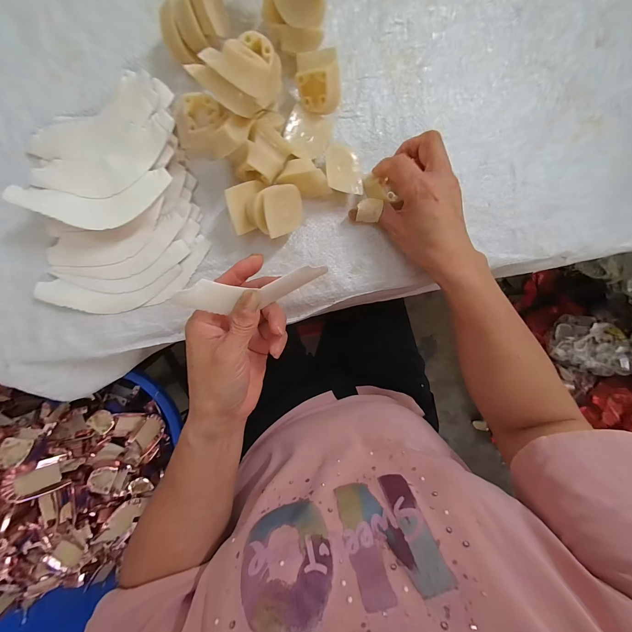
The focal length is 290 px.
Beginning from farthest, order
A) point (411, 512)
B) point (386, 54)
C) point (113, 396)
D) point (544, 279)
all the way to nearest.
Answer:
point (544, 279)
point (113, 396)
point (386, 54)
point (411, 512)

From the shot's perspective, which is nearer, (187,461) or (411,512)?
(411,512)

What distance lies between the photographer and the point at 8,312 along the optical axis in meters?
0.250

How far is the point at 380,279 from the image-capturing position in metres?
0.303

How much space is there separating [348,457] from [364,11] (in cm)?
42.8

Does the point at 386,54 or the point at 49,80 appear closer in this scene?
the point at 49,80

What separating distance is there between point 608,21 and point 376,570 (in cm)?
58.0

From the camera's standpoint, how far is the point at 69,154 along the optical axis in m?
0.242

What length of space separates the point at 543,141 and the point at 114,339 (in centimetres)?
48.9

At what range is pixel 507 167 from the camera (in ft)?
1.023

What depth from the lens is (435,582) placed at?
0.173m

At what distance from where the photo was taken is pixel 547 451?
22.6 cm

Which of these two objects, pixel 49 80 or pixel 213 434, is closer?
pixel 213 434

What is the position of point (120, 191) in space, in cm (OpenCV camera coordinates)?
(-16.0, -10.2, 23.5)

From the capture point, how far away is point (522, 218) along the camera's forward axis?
318 millimetres

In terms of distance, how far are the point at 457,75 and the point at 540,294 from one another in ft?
3.537

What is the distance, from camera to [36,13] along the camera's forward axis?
242 mm

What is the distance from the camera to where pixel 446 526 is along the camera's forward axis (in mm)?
192

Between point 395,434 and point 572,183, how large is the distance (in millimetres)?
339

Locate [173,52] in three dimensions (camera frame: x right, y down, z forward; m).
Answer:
(-0.118, -0.218, 0.238)

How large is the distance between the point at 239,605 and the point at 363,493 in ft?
0.344

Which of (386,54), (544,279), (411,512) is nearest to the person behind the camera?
(411,512)

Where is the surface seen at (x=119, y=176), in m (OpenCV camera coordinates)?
(-0.162, -0.114, 0.236)
